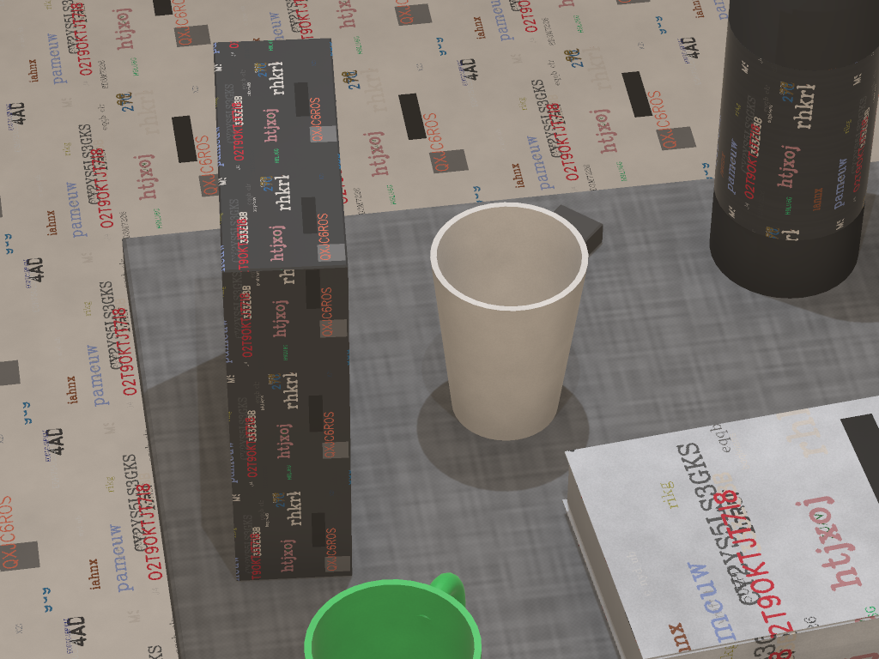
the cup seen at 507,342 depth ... 1.66 m
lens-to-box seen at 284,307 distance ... 1.53 m
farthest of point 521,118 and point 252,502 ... point 521,118
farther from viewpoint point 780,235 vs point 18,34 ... point 18,34
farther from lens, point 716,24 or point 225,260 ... point 716,24
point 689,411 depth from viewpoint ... 1.73 m
